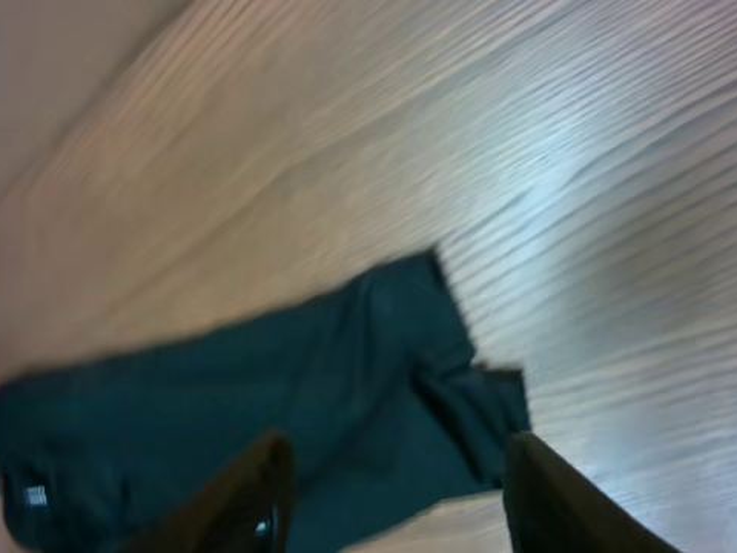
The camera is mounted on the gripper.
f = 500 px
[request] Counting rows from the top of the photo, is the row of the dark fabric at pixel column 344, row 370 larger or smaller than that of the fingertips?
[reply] Smaller
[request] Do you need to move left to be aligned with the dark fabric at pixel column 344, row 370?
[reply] Yes
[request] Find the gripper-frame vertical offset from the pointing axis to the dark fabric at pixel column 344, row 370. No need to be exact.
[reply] Down 16 cm
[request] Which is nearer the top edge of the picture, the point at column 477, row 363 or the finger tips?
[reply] The point at column 477, row 363
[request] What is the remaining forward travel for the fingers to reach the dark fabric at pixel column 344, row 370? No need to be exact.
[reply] Approximately 26 cm
